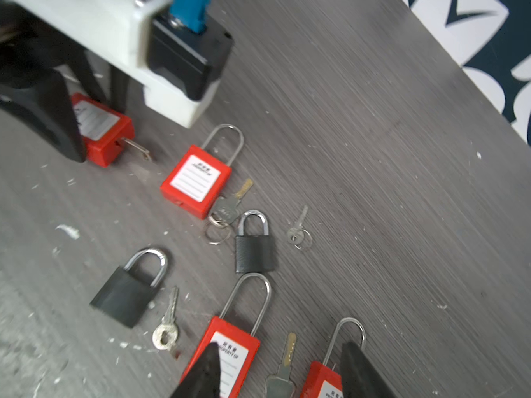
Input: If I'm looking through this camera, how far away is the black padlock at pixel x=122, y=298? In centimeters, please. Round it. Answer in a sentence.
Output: That's 18 cm.
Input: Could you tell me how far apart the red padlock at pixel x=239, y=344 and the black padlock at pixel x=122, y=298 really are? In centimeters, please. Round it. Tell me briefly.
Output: Straight line: 9 cm.
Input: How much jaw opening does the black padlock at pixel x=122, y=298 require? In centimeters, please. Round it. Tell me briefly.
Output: 3 cm or so.
